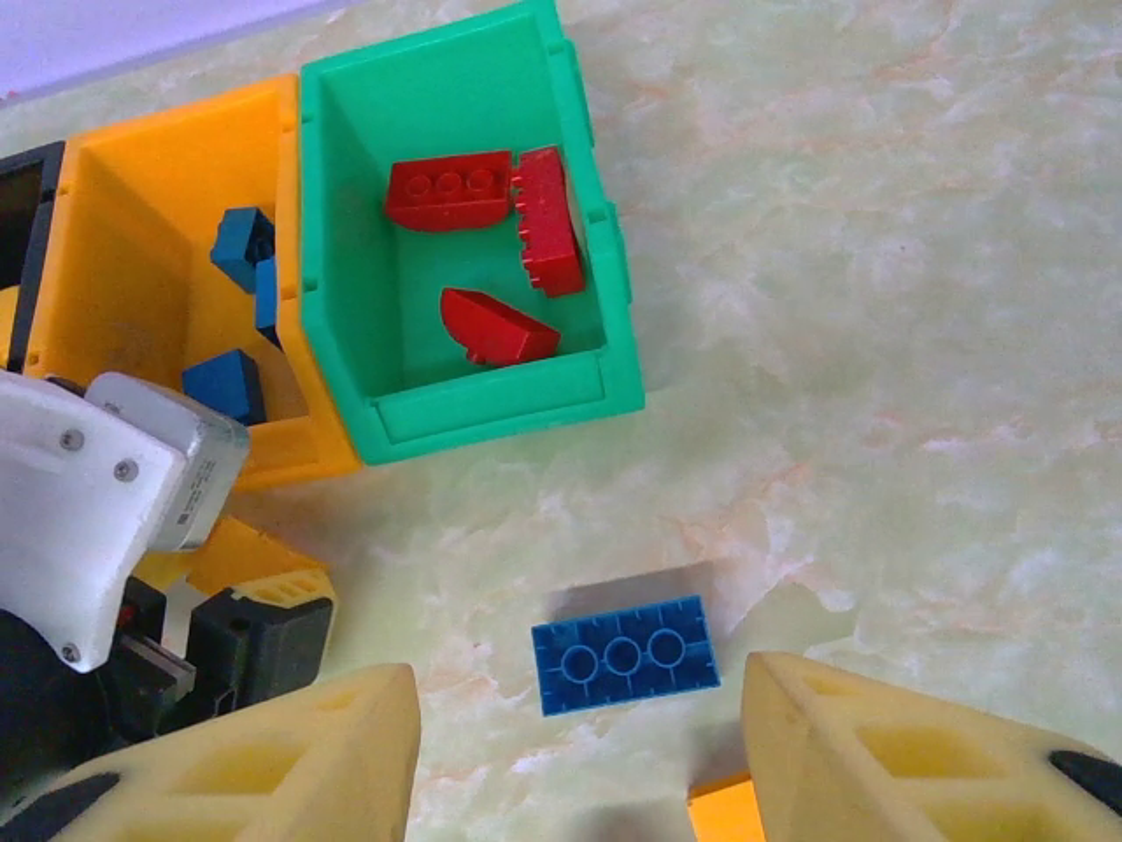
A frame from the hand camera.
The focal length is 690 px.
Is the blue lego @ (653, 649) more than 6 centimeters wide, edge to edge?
Nope.

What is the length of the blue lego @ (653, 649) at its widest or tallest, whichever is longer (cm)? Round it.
6 centimeters.

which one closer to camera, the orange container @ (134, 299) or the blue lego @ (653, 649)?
The blue lego.

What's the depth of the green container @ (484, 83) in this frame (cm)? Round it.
32 centimeters.

